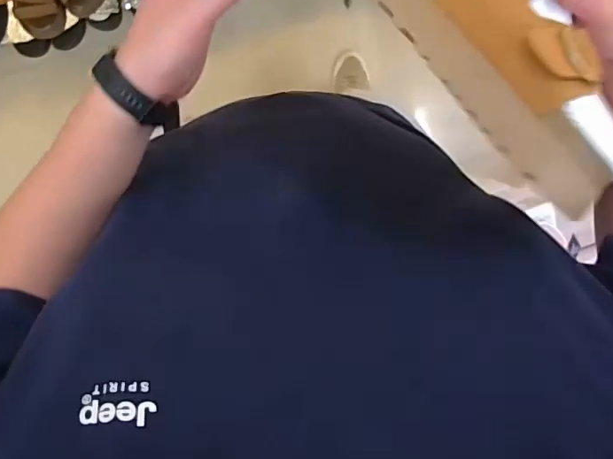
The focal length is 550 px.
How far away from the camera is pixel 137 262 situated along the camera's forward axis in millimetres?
304

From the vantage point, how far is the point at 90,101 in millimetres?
343

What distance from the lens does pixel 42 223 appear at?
34.2cm

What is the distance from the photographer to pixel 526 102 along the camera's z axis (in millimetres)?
226

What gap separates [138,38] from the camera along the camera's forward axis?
1.078 feet

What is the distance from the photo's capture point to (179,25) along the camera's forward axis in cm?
31.1
